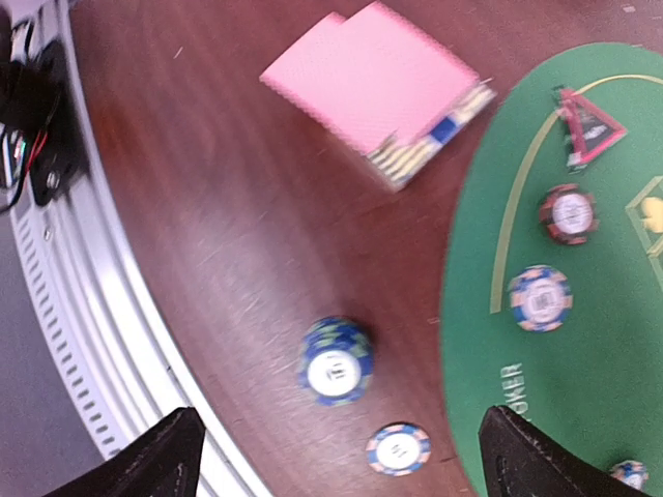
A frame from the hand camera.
range to the spot at pixel 166,359 - 22.1 cm
viewer distance to the spot at pixel 363,75 - 19.0 cm
distance camera to the spot at pixel 496,352 - 20.4 cm
sensor-to-spot at pixel 259,249 distance - 22.3 cm
depth separation the spot at pixel 193,439 to the spot at pixel 330,186 - 13.2 cm
camera-to-spot at pixel 426,382 distance - 20.8 cm
